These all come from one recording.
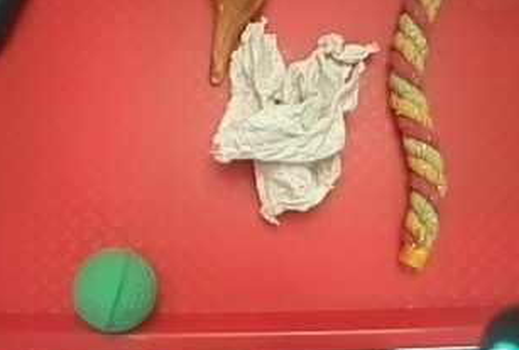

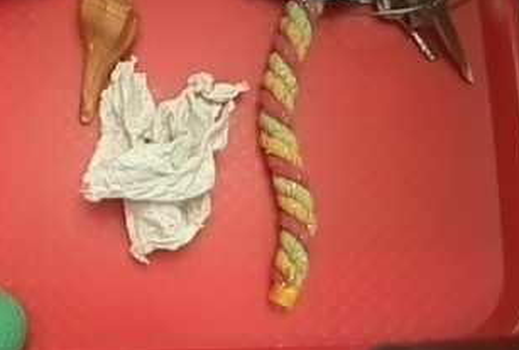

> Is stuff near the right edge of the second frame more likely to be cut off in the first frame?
Yes
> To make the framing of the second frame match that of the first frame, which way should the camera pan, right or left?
Left
